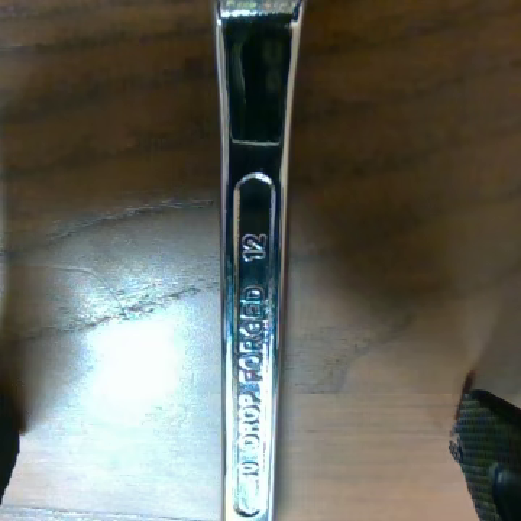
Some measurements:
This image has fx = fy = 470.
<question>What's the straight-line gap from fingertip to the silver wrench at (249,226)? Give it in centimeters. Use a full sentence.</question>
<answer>Measured at the fingertips, my distance to the silver wrench at (249,226) is 4.5 cm.</answer>
